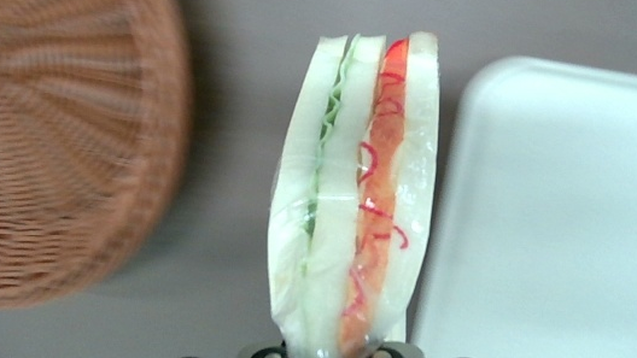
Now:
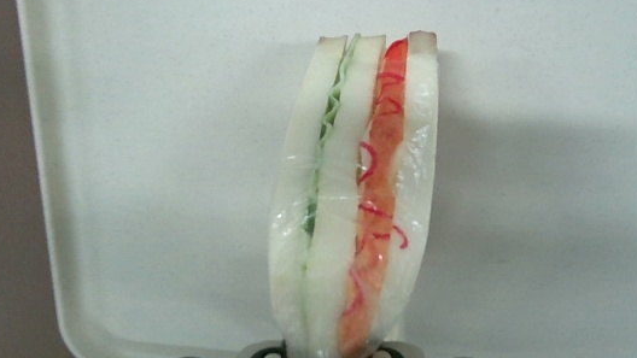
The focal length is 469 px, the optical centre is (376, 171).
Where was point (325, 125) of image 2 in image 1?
moved
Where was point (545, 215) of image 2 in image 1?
out of view
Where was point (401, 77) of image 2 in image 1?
moved
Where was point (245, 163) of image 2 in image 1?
[581, 279]
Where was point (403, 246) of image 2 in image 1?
moved
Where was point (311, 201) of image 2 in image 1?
moved
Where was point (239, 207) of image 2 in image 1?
[566, 309]
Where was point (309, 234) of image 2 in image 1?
moved
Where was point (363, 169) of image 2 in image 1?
moved
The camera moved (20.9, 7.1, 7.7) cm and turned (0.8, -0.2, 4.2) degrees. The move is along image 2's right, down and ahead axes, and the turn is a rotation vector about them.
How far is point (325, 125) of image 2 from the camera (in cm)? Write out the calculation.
In image 1: it moved, so can't triangulate
Estimated depth ~ 14.4 cm
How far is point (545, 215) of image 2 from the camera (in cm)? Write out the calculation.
In image 1: out of view, so can't triangulate
Estimated depth ~ 23.5 cm
